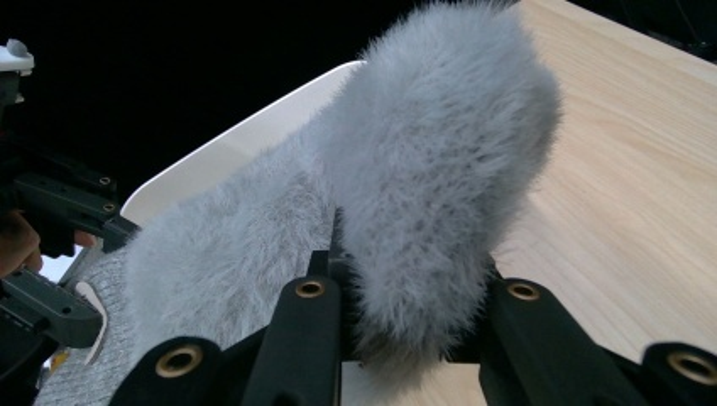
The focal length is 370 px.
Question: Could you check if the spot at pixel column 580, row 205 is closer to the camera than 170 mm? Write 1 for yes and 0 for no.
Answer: 0

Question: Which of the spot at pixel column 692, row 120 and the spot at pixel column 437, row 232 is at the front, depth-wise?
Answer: The spot at pixel column 437, row 232.

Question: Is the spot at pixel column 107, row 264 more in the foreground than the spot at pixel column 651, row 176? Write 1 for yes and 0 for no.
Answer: 1

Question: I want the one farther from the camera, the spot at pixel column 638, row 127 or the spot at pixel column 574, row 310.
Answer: The spot at pixel column 638, row 127.

